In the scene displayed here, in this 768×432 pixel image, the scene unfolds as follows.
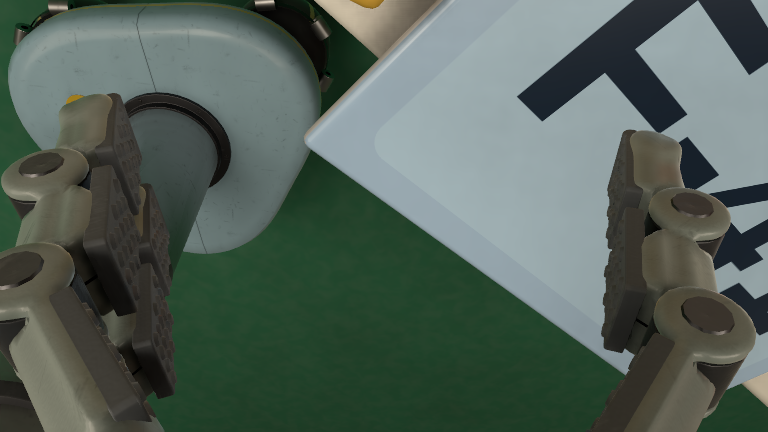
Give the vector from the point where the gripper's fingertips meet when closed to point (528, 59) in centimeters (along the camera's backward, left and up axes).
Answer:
(-18.5, -8.5, 7.8)

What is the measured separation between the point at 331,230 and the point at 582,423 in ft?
4.04

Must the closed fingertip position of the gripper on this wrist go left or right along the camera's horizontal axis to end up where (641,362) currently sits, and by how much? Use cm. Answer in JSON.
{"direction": "right", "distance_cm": 4.0}

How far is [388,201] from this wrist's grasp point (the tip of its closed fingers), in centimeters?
25.3

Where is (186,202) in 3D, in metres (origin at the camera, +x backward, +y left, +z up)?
(-0.811, 0.283, 0.019)

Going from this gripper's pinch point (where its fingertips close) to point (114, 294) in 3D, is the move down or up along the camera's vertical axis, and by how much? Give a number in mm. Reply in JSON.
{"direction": "down", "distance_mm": 27}

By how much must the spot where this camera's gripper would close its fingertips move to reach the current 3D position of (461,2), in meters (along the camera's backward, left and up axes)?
(-0.162, -0.043, 0.103)

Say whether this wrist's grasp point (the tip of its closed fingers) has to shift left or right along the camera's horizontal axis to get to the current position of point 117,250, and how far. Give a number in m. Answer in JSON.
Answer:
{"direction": "left", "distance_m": 0.045}

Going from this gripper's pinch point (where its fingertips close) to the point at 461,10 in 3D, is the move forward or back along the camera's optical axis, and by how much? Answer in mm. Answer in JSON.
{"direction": "forward", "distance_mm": 165}

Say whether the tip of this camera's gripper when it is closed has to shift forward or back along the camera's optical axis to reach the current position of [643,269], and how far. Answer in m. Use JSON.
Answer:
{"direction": "back", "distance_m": 0.044}

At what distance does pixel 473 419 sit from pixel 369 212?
1.00 meters

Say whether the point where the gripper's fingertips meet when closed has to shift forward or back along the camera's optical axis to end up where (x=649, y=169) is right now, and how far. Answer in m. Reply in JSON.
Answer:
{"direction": "back", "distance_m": 0.022}

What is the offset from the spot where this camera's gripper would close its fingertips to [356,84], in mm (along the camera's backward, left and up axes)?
(-198, 16, 67)

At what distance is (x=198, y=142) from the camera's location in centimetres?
89.3

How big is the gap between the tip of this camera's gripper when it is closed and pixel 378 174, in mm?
237

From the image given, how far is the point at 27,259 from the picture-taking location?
0.09 m

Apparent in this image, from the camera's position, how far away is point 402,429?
203.3 centimetres

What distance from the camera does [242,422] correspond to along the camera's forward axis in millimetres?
2003

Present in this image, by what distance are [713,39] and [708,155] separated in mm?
86

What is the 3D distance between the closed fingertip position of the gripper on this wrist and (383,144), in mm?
224
